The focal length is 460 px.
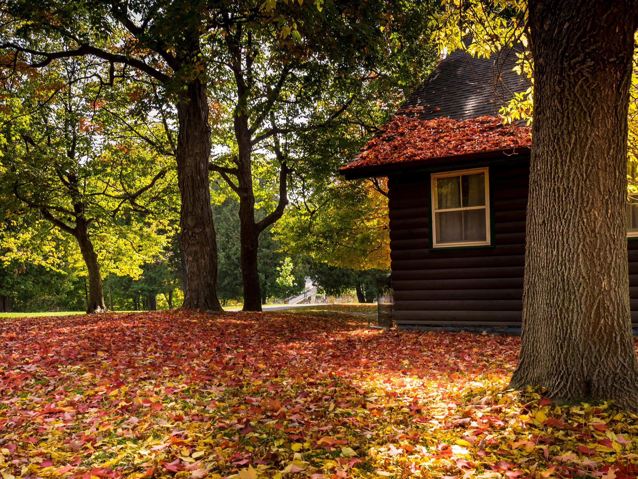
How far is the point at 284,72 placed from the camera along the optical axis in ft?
38.4

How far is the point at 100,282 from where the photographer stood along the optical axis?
16671 mm

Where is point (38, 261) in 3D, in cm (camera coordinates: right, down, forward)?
(-1341, 107, 2220)

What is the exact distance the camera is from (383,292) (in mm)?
13673

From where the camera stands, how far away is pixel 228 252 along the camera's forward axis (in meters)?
38.6

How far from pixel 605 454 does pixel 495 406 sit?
0.94 metres

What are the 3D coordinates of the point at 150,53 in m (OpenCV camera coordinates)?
(-4.43, -4.90, 12.16)

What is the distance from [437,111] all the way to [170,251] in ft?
119

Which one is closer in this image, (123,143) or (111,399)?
(111,399)

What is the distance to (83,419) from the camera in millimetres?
3956

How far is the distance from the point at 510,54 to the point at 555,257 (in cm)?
974

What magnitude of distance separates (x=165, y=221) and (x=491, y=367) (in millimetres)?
16401

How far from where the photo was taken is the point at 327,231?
57.5 feet

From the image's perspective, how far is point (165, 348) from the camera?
6.63 m

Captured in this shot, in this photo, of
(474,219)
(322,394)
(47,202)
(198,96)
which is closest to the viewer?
(322,394)

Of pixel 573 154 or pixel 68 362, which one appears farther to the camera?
pixel 68 362

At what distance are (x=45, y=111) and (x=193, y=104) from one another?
24.5 feet

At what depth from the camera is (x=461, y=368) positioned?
5949 mm

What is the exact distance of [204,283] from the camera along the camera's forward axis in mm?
10925

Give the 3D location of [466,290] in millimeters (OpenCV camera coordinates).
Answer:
(2971, 1029, 9046)

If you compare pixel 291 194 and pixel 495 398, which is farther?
pixel 291 194

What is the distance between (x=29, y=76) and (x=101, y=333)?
28.9 ft

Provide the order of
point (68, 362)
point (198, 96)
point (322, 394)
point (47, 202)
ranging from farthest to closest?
point (47, 202) > point (198, 96) > point (68, 362) > point (322, 394)
